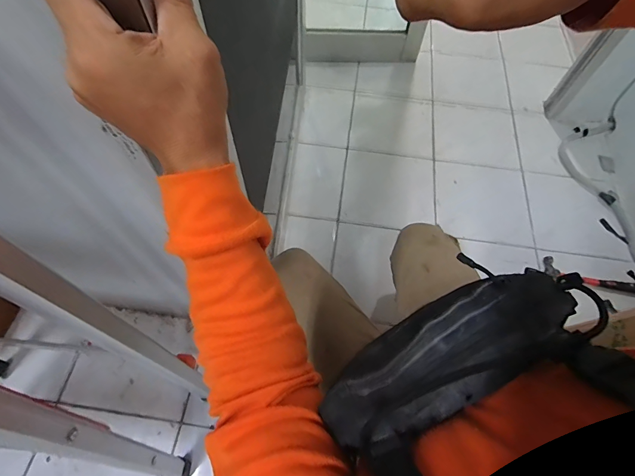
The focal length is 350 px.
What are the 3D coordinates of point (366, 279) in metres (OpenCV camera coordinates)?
(0.139, 0.117, 0.991)

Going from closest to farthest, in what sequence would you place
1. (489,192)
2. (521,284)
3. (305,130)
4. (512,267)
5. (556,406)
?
1. (556,406)
2. (521,284)
3. (512,267)
4. (489,192)
5. (305,130)

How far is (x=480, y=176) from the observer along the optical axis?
116.8 centimetres

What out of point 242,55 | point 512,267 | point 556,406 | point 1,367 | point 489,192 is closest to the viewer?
point 556,406

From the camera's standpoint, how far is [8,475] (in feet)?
2.468

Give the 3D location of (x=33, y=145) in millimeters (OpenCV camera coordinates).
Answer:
(-294, -96, 363)

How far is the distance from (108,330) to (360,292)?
66.4cm

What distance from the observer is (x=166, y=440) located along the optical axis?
0.774 m

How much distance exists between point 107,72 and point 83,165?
238 millimetres

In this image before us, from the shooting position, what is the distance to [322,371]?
50.3cm

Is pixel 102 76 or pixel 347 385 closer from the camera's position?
pixel 102 76

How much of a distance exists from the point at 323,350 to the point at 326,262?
0.477 metres

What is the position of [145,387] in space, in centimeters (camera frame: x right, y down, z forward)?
(-41.8, 36.5, 85.4)

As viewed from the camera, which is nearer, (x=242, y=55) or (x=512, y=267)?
(x=242, y=55)

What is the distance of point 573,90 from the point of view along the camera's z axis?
1.242 metres

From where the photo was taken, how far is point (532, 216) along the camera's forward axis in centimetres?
109.9

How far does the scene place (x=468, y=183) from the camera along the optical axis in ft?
3.766

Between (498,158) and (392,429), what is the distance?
3.829 ft

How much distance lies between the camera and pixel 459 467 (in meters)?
0.235

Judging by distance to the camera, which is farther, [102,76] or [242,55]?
[242,55]

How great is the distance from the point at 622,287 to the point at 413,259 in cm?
70.4

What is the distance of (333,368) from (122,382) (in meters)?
0.611

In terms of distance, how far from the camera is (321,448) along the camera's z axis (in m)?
0.271
